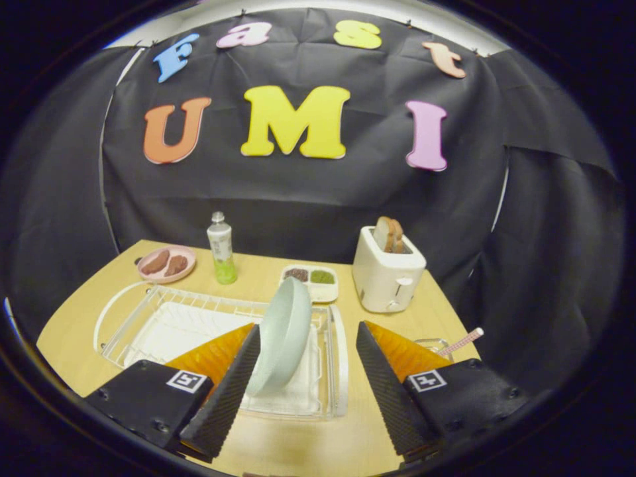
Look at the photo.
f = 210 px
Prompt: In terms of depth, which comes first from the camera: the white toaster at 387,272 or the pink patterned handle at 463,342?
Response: The pink patterned handle

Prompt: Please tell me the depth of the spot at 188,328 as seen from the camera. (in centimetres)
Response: About 34.1 cm

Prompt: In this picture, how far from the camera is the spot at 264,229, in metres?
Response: About 0.745 m

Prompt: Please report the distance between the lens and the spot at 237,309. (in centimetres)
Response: About 43.3 cm

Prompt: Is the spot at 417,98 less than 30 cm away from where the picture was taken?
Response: Nope

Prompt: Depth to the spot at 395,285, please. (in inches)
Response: About 17.5 in

